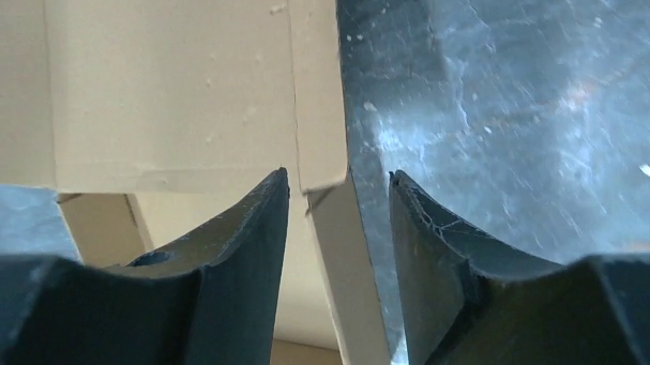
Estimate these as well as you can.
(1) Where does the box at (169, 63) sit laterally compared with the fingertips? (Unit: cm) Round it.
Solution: 12 cm left
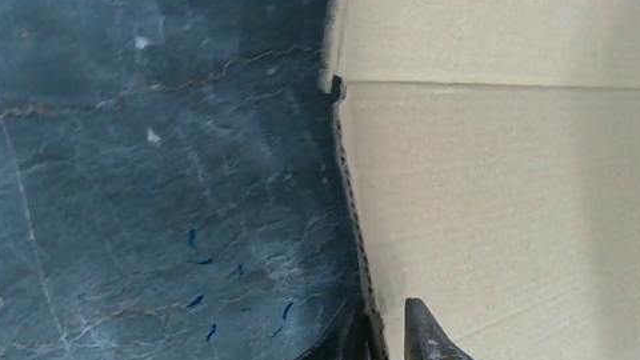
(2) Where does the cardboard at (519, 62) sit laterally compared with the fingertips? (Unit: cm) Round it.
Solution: 5 cm right
